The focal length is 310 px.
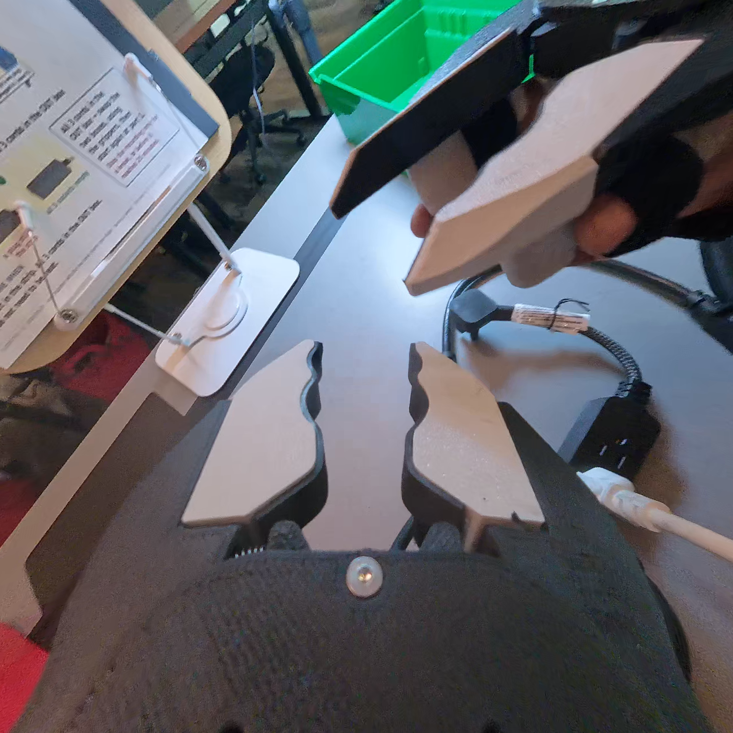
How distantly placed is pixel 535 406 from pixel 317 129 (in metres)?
2.488

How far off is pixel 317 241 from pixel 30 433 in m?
2.372

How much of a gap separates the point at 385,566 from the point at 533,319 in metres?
0.259

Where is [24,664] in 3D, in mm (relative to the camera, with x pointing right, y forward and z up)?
(-326, 294, -285)

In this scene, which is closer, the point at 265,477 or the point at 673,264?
the point at 265,477

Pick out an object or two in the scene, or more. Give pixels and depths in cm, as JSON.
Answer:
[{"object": "green bin", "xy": [380, 67], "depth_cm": 49.2}, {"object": "white plug", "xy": [607, 488], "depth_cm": 17.3}, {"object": "black plug", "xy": [476, 309], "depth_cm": 27.0}, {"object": "grey tabletop", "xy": [357, 277], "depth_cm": 39.4}, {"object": "white stand", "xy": [226, 317], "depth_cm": 43.4}, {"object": "black power strip", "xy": [611, 428], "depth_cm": 20.8}]

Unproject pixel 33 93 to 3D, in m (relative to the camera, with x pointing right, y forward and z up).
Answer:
(-0.267, 0.247, 0.219)

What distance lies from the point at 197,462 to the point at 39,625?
1.633 ft

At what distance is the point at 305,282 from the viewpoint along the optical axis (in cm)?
42.4

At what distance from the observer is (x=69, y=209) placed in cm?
26.8

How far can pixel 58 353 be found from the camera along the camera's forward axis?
282 mm

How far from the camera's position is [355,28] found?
8.515 ft

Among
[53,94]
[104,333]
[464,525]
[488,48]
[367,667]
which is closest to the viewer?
[367,667]

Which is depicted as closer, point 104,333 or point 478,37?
point 478,37

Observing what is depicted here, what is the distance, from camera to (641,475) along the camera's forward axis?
21.8 cm

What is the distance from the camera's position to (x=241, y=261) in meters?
0.491

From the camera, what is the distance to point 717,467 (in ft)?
0.675

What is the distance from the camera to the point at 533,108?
12.9 cm
